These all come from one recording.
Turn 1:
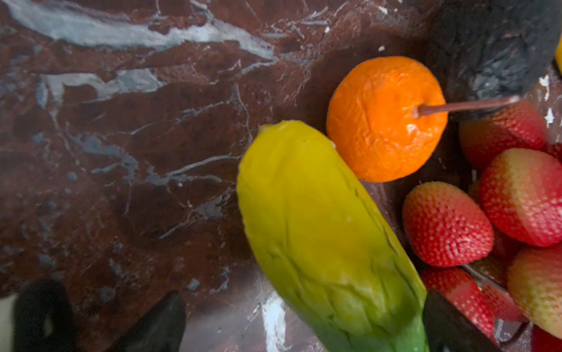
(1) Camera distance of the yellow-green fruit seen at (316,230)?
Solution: 3.3 in.
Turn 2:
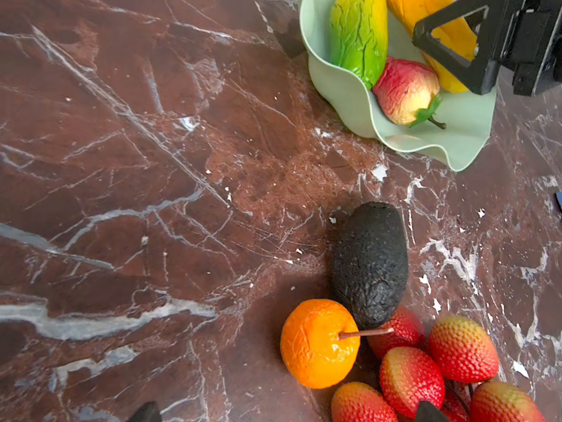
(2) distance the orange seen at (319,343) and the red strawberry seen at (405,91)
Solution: 8.9 in.
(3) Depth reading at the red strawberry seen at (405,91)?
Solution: 11.6 in.
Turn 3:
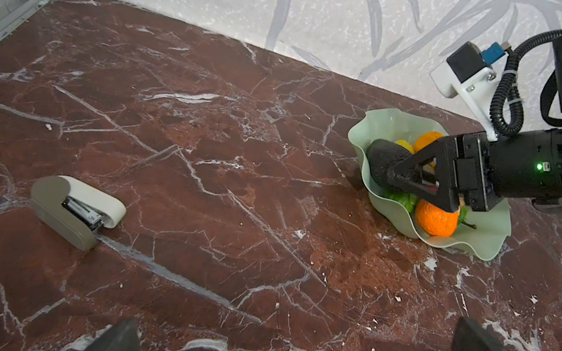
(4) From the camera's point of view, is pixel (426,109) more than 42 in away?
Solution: Nope.
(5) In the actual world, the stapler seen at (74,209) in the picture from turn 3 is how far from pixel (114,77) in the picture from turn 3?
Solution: 8.0 in.
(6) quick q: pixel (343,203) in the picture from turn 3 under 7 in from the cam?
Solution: Nope.
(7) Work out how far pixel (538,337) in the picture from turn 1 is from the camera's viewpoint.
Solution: 5.0 in.
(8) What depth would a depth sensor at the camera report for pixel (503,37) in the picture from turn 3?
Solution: 23.6 in.
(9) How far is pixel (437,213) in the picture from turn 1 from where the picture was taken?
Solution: 4.7 in.
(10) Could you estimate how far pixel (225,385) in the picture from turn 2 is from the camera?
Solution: 7.1 in.
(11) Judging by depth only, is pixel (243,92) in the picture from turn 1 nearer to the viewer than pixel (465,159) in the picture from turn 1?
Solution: Yep.
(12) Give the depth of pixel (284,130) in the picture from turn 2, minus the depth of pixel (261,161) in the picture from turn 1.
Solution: 6.6 in.
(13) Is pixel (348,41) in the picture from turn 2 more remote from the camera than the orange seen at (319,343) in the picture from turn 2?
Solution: Yep.
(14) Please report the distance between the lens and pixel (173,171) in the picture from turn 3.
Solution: 13.8 in.
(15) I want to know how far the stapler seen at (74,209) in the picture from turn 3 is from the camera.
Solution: 10.7 in.
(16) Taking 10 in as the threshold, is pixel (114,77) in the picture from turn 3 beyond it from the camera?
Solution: Yep.
